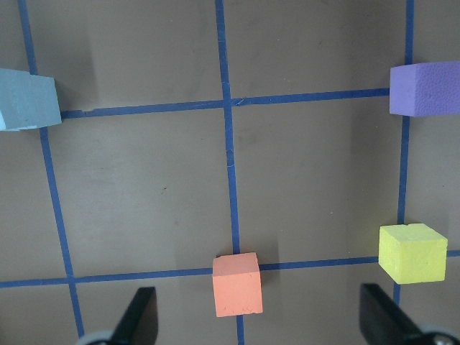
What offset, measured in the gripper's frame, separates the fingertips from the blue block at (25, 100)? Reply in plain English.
Estimate: 24.0 centimeters to the left, 11.3 centimeters up and 22.0 centimeters forward.
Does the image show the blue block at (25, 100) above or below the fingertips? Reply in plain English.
In the image, the blue block at (25, 100) is above the fingertips.
